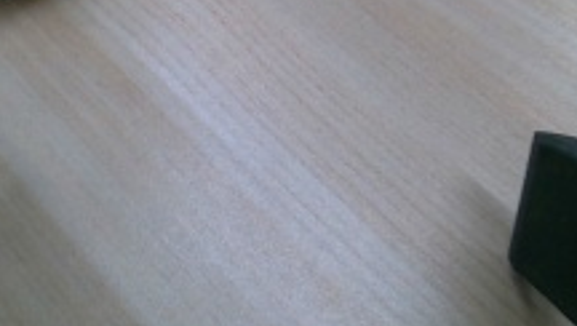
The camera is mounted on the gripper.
Input: distance camera the point at [265, 225]
Measure in cm. A rough figure will do. Just the number.
Output: 11
Input: closer one? the point at [399, 129] / the point at [33, 276]
Output: point at [33, 276]
Input: What is the depth value of the point at [121, 223] in cm? A rough figure will do. Just the number.
Output: 10
Input: Find the distance between the point at [466, 92] and the camera. Measure in cm. A rough figure will do. Just the number.
Output: 13
Input: Give me the range from the camera to the point at [466, 134]. Measure in cm. A rough figure will do. Just the number.
Output: 13
Input: In this picture, how far from the camera is the point at [468, 193] in cm? A rough figure will do. Just the number.
Output: 12
Input: What is the direct line distance between the point at [121, 223] and the point at [33, 276] in cm? A rough figure will do. Just the number.
Output: 2
